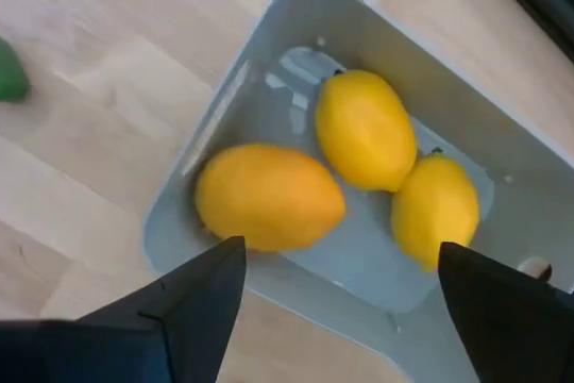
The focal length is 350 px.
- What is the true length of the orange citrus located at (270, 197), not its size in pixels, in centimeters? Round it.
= 8
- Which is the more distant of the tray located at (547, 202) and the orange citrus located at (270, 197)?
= tray
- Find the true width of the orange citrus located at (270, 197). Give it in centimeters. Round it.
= 6
